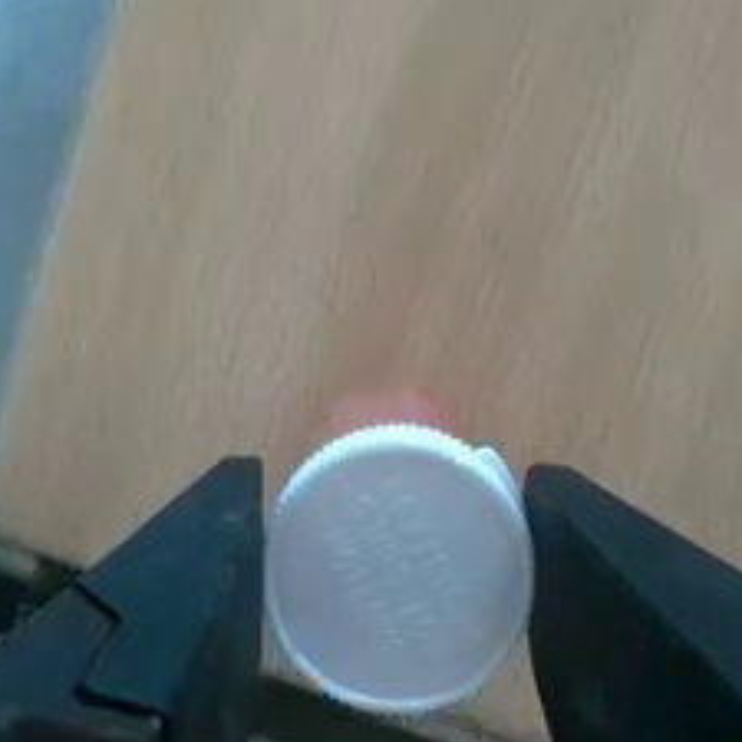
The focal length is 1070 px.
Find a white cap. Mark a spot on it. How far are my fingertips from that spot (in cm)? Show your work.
Where the fingertips would meet: at (404, 515), depth ≈ 11.0 cm
White cap: at (397, 529), depth ≈ 9.8 cm
Forward = object depth - fingertip depth = 9.8 - 11.0 = -1.2 cm
Right of the fingertips ≈ -0.2 cm
Down from the fingertips ≈ -0.1 cm
Distance = sqrt(forward^2 + right^2 + down^2) = sqrt((-1.2)^2 + (-0.2)^2 + (-0.1)^2) = 1.2 cm
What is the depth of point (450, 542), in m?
0.098
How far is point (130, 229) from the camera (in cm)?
16.5
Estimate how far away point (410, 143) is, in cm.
15.7
